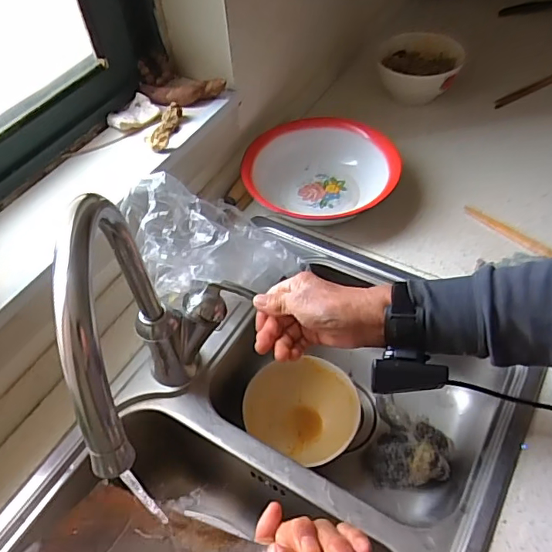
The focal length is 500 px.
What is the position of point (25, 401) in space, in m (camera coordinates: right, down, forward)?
(-0.298, 0.149, 0.590)

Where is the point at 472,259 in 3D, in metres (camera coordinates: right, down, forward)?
(0.266, -0.023, 0.692)

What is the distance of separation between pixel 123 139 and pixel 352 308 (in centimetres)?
41.4

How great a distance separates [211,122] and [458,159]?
392mm

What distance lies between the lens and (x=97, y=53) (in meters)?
0.694

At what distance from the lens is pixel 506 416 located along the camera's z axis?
55.0 centimetres

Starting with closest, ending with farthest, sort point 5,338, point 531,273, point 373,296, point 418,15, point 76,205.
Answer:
point 76,205 < point 531,273 < point 373,296 < point 5,338 < point 418,15

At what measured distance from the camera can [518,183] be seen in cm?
75.6

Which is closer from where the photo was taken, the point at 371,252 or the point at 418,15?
the point at 371,252

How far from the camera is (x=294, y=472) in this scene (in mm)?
543

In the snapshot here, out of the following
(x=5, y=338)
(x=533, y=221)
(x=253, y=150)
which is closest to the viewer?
(x=5, y=338)

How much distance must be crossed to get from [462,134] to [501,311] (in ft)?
1.677

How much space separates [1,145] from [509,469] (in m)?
0.681

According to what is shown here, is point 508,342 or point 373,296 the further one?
point 373,296

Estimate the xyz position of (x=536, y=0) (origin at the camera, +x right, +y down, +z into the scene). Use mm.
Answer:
(511, -541, 1020)

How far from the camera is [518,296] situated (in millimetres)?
423

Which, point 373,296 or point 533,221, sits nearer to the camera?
point 373,296

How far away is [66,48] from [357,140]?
17.34 inches

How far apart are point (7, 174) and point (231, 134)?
0.333 meters

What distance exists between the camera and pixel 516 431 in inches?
21.33

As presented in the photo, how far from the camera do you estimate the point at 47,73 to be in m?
0.725

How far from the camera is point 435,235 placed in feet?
2.395

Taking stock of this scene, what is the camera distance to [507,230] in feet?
2.331
